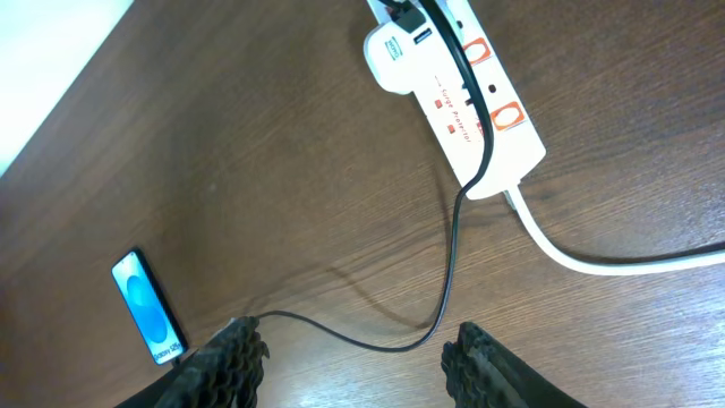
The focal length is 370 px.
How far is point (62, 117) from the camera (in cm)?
54.4
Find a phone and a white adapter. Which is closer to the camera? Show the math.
Phone: pixel (156, 324), depth ≈ 50.5 cm
White adapter: pixel (411, 64), depth ≈ 26.2 cm
Depths: 26.2 < 50.5
Closer: white adapter
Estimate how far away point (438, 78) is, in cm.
28.6
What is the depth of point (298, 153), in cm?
38.1
